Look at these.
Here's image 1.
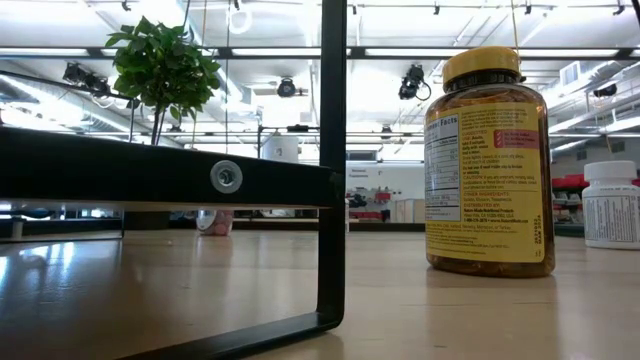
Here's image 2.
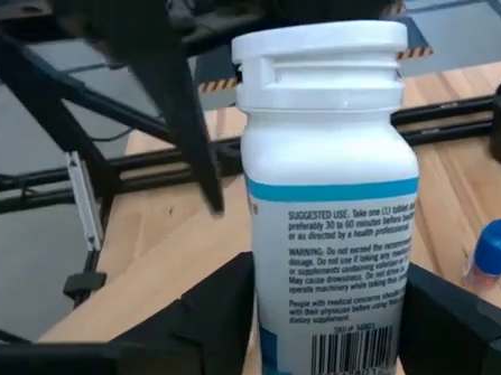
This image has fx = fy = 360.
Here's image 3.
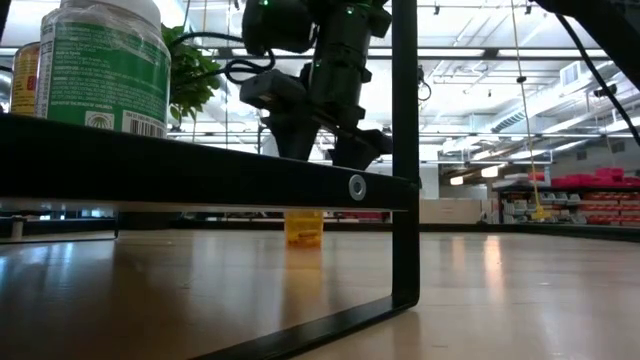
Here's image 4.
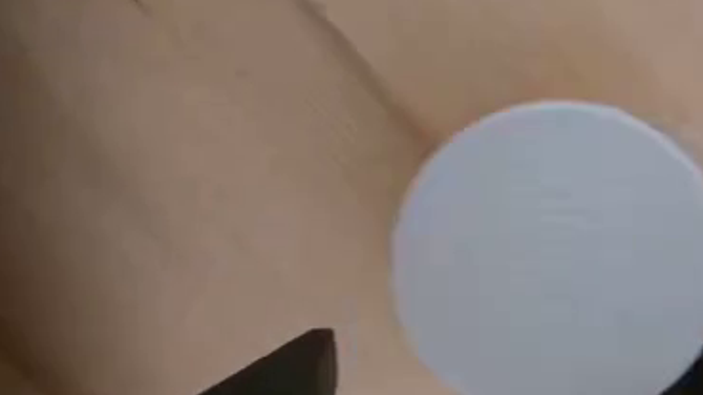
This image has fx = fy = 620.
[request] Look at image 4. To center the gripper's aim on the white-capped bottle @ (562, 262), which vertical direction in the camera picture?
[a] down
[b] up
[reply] b
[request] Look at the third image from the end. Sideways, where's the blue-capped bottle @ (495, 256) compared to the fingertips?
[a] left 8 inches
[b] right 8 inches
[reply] b
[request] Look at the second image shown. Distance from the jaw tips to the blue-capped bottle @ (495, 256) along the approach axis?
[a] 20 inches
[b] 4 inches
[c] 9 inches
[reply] c
